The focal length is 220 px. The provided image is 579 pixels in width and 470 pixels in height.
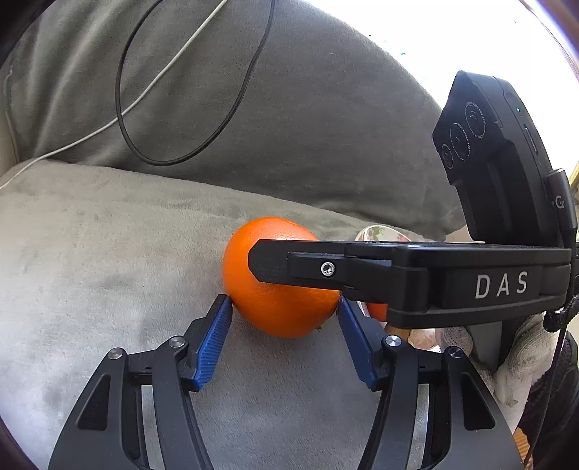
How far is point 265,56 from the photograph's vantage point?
129 mm

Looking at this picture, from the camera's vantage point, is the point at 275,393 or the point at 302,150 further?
the point at 302,150

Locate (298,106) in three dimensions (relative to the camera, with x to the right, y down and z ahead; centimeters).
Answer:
(1.1, -11.9, 17.2)

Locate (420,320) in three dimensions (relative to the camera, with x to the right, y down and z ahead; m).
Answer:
(0.033, 0.020, 0.045)

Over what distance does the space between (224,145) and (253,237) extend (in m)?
0.122

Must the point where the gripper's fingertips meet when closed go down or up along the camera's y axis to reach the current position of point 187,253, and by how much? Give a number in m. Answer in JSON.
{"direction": "up", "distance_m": 0.026}

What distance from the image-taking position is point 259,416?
3.85 inches

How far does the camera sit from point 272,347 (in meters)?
0.130

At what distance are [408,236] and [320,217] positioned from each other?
18.6 cm

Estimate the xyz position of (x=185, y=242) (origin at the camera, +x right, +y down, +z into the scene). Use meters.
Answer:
(-0.071, 0.002, 0.146)

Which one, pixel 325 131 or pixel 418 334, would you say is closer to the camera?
pixel 418 334

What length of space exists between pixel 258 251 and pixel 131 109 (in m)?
0.173

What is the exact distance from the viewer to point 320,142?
0.208 meters

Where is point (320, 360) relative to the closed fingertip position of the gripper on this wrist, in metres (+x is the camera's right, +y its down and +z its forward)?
(0.024, 0.048, 0.006)

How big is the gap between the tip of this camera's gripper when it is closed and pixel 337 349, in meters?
0.062

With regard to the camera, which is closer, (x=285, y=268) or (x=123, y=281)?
(x=285, y=268)

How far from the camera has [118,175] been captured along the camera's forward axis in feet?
0.485

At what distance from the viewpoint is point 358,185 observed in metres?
0.267

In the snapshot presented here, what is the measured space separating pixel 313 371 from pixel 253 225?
0.103m

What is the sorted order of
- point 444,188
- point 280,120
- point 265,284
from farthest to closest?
point 444,188 → point 280,120 → point 265,284

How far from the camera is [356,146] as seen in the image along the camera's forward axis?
0.220 metres

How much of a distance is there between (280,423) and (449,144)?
0.189 m

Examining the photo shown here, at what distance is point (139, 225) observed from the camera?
0.444 feet

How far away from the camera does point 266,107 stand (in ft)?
0.549

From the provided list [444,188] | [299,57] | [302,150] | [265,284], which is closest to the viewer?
[265,284]

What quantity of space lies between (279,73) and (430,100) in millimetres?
174

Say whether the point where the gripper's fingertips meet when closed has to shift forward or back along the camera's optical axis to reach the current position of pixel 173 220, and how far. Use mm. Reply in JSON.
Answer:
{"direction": "forward", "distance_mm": 22}
